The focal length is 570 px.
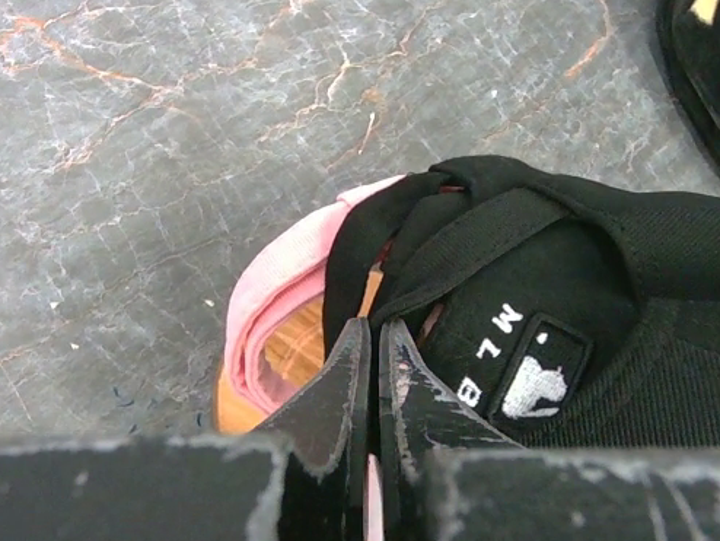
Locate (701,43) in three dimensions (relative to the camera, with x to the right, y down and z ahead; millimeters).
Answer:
(288, -192, 458)

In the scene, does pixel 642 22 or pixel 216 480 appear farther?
pixel 642 22

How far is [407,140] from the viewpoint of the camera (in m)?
0.40

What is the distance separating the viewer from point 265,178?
35.8 cm

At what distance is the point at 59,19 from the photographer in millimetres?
326

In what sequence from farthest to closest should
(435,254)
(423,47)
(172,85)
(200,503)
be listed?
(423,47)
(172,85)
(435,254)
(200,503)

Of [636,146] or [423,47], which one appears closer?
[423,47]

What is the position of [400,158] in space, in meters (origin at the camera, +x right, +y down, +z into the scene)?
(0.028, -0.079, 0.397)

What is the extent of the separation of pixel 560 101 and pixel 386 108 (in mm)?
163

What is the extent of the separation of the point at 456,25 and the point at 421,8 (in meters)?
0.03

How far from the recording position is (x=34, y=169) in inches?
12.23

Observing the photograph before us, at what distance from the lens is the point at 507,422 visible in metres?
0.13

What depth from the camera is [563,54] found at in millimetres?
472

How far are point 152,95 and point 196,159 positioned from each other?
0.04m

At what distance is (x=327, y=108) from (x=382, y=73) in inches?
2.10

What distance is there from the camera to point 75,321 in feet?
1.01

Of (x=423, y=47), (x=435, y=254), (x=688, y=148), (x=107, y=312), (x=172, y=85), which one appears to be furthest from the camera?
(x=688, y=148)

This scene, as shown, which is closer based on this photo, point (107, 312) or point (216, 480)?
point (216, 480)

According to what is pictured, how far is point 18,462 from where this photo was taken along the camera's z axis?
3.4cm

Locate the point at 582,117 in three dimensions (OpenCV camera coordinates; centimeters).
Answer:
(18.8, -13.0, 46.9)

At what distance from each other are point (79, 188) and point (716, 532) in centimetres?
34.2

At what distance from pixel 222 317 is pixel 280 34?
19.0 centimetres

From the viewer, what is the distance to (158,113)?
0.34 metres
